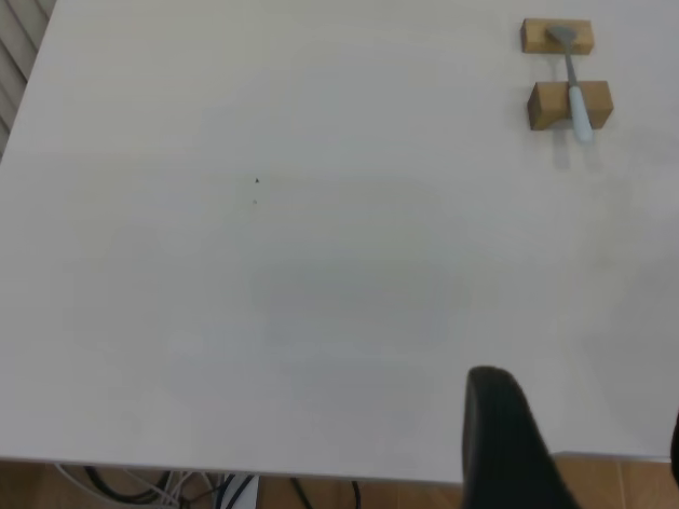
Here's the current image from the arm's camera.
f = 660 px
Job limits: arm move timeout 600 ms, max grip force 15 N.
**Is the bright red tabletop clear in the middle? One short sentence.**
The tabletop is white, not red, and its middle is clear apart from a couple of tiny dark specks.

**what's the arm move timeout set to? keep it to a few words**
600 ms

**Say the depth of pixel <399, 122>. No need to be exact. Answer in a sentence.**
The camera is 588 millimeters from pixel <399, 122>.

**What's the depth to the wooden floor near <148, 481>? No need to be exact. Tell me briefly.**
Around 1249 millimeters.

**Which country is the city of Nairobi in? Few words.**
Kenya

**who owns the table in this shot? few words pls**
Can't tell from the photo.

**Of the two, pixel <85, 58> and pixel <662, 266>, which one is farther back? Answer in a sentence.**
Pixel <85, 58> is the more distant one.

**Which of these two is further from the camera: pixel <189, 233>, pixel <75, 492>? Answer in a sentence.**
Pixel <75, 492> sits farther back.

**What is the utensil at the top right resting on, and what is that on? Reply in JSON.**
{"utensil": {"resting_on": "wooden blocks"}, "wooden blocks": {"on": "white table"}}

